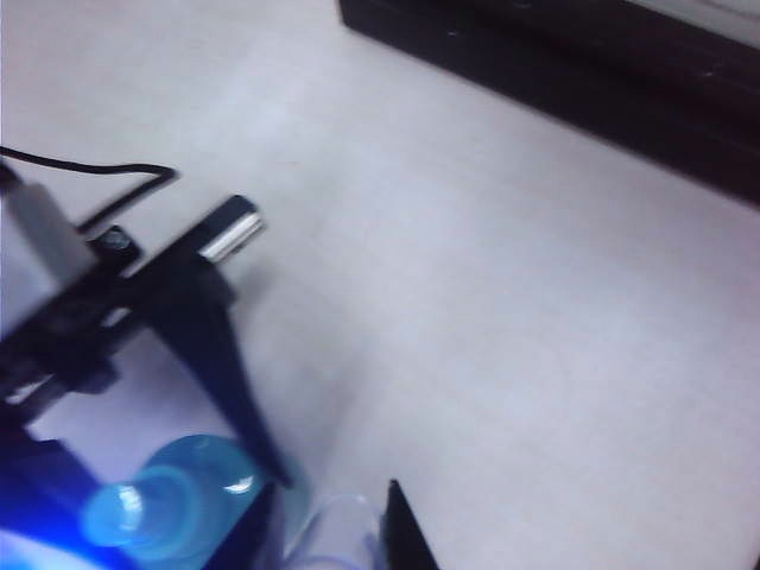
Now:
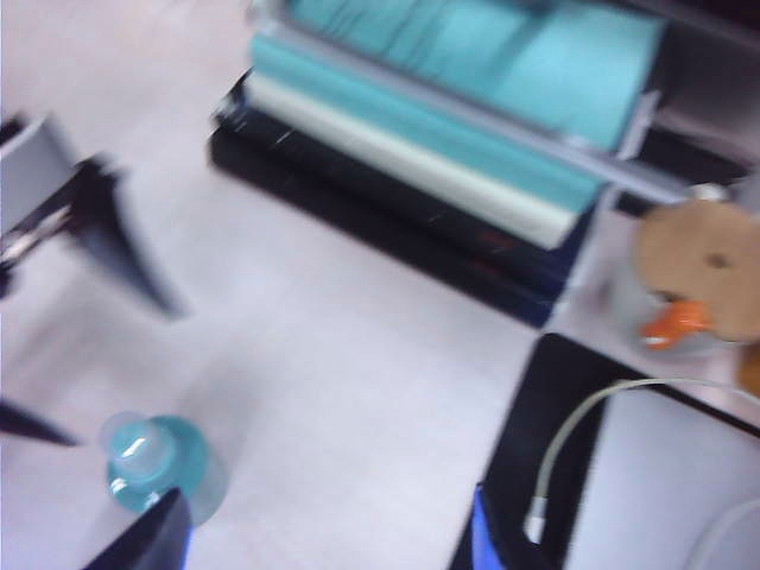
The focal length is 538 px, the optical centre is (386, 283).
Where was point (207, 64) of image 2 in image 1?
out of view
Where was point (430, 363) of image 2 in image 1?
[700, 313]
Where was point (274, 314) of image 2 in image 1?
[450, 229]
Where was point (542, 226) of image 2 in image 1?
out of view
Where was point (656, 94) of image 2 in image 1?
out of view
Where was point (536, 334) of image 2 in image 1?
out of view
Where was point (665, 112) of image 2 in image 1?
out of view
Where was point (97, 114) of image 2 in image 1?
out of view
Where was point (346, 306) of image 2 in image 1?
[557, 218]
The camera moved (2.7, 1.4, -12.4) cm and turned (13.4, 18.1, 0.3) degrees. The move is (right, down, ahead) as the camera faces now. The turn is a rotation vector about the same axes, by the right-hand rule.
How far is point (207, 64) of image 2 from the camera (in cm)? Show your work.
In image 1: out of view, so can't triangulate
Depth ≈ 50.1 cm
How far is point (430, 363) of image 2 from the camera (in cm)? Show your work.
In image 1: (700, 313)
Lens distortion: small
With the camera's turn undone = (700, 313) rotated by (-13.4, -18.1, -0.3) degrees = (509, 432)
Parallax in x = 509 - 430 = 79 px
Pixels from centre = 509 - 386 = 123 px
Depth = (focal length * move right - pixels from centre * move ahead) / parallax = (538 * 2.7 - 123 * (-12.4)) / 79 = (1452.6 - (-1525.2)) / 79 = 2977.8 / 79 = 37.7 cm
